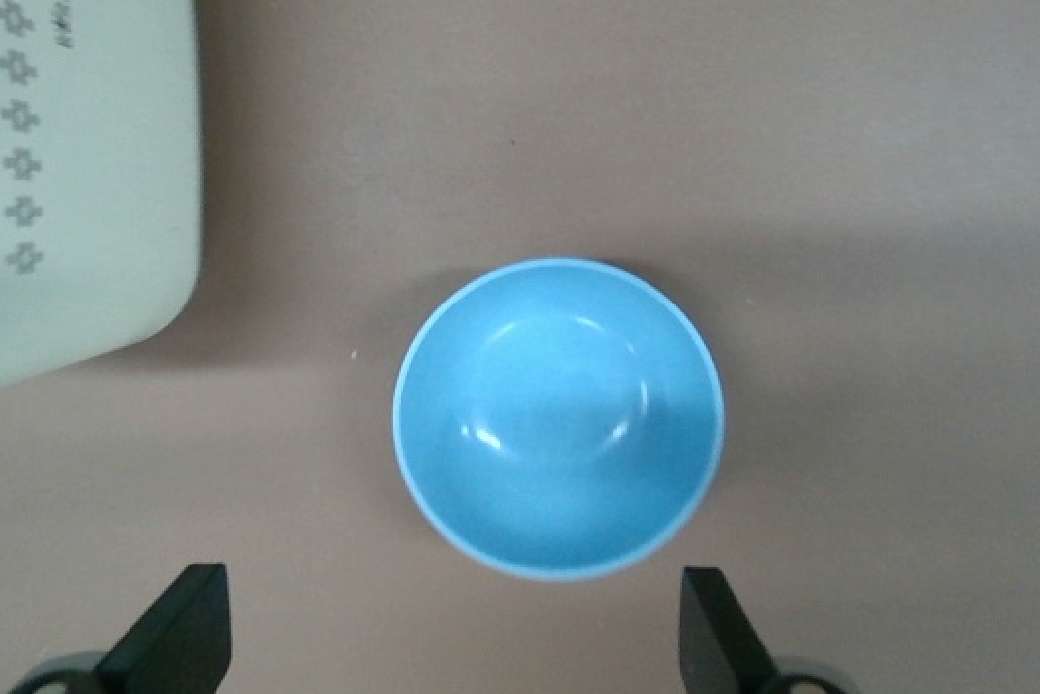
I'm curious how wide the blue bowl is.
Best guess: 0.136 m.
